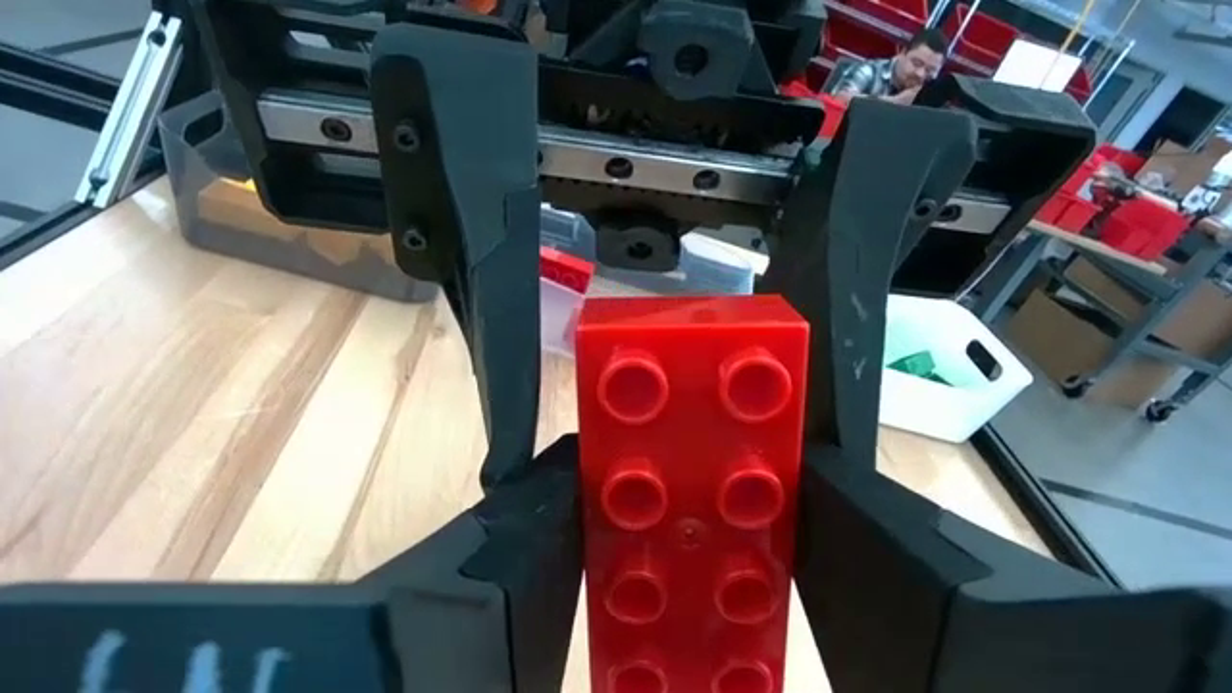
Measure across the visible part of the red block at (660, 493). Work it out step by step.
Physical span ~ 3.0 cm
Edge pixels: (584, 493), (795, 493)
Span in the image = 795 - 584 = 211 px
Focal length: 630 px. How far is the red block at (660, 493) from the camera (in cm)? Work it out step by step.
Distance = focal length * physical span / span in the image = 630 * 3.0 / 211 = 9.0 cm
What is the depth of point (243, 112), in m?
0.127
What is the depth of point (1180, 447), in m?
2.779
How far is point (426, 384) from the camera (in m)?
0.373
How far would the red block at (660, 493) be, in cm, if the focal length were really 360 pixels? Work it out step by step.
Distance = focal length * physical span / span in the image = 360 * 3.0 / 211 = 5.1 cm
